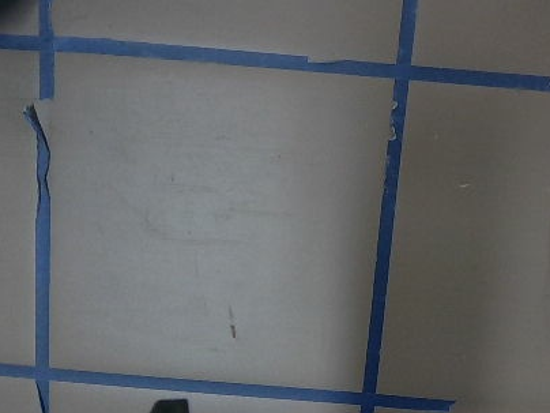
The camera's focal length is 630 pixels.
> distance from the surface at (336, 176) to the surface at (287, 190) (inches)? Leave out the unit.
1.4
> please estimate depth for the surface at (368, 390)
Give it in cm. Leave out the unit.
46.3
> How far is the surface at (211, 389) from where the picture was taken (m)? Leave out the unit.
0.473
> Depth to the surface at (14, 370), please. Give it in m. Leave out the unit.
0.483
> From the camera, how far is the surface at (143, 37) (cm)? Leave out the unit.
42.6
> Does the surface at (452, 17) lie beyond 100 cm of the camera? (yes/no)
No
